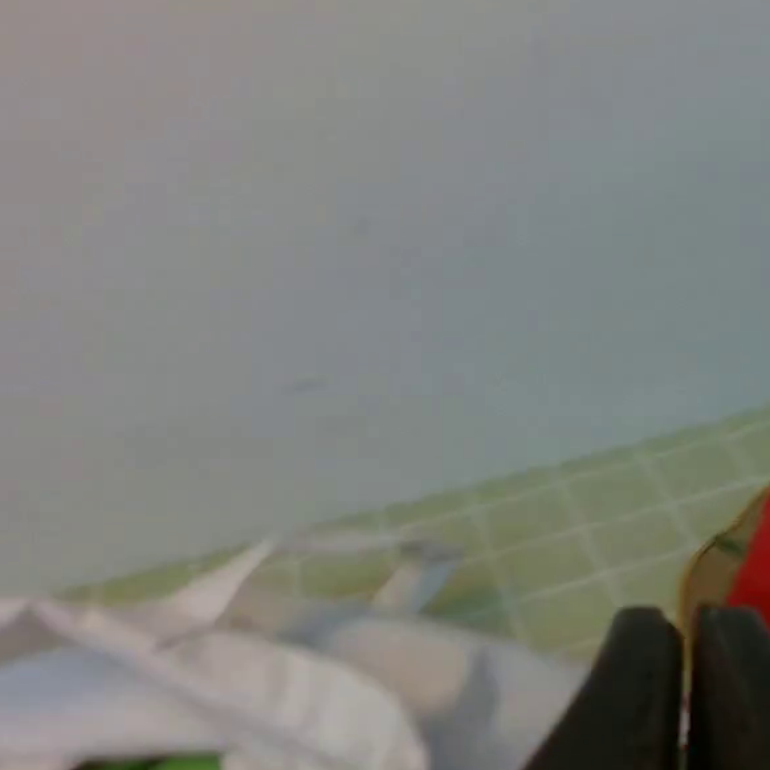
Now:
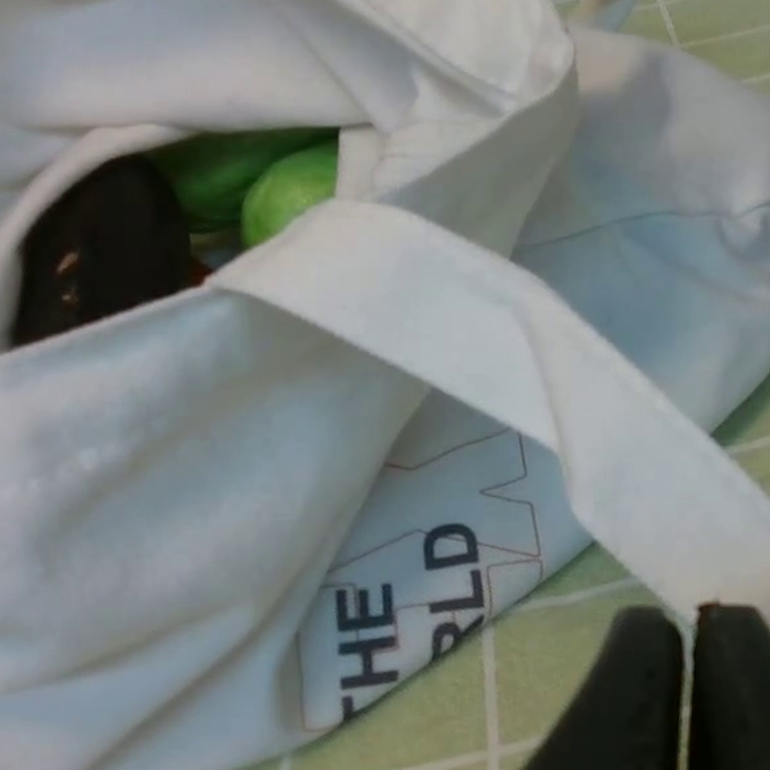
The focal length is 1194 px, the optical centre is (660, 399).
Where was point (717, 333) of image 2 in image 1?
out of view
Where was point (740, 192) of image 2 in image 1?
hidden
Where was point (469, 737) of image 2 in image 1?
out of view
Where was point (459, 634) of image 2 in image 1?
out of view
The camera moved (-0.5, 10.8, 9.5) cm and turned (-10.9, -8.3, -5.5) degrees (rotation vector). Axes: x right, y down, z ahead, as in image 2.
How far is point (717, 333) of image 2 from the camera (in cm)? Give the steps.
In image 1: out of view, so can't triangulate
Depth: about 33.7 cm
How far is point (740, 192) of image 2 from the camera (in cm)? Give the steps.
In image 1: hidden, so can't triangulate
Depth: about 35.2 cm
